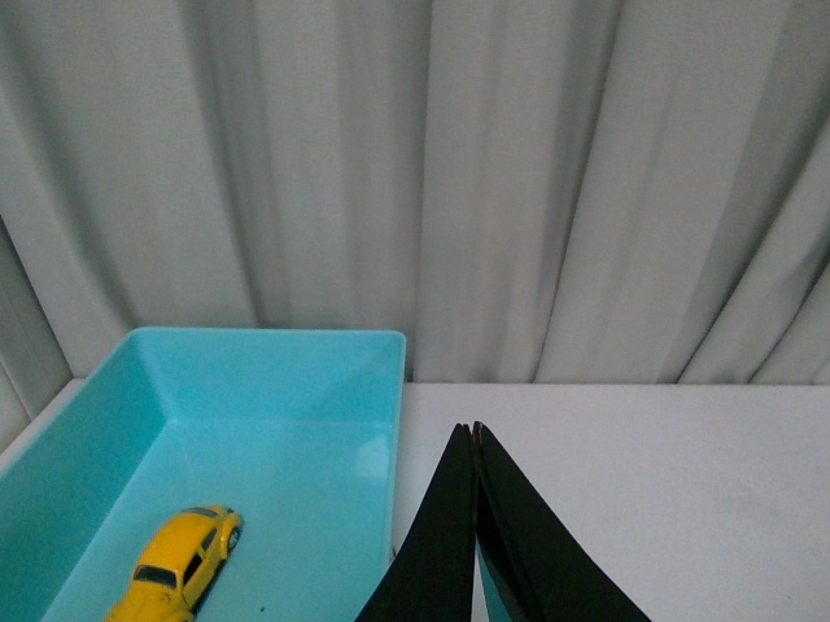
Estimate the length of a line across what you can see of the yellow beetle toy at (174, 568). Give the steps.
Physical size ≈ 5.0 cm
Edge pixels: (143, 550), (208, 588)
Size in the image = √((208 - 143)² + (588 - 550)²) = 75 px
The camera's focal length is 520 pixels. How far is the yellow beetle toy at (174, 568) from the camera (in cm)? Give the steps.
Depth = focal length × physical size / size in the image = 520 × 5.0 / 75 = 34.7 cm
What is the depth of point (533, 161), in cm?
40.8
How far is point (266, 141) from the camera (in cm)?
41.6
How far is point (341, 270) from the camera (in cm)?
46.9
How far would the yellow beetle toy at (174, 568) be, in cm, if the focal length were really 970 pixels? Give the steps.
Depth = focal length × physical size / size in the image = 970 × 5.0 / 75 = 64.7 cm
